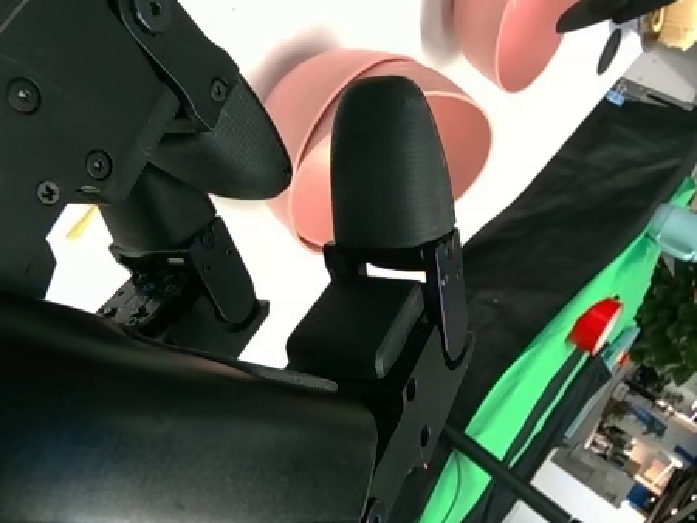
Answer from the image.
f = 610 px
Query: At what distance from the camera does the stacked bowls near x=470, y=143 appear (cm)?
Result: Roughly 35.5 centimetres
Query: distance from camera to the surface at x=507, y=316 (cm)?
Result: Roughly 90.7 centimetres
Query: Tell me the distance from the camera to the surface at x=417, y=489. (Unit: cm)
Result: Roughly 83.5 centimetres
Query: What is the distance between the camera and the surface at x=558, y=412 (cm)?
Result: Roughly 129.9 centimetres
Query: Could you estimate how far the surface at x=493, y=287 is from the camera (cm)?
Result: Roughly 92.8 centimetres
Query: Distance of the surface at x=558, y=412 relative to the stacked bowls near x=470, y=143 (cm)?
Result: Roughly 109.5 centimetres
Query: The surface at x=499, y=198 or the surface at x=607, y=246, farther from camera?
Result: The surface at x=607, y=246
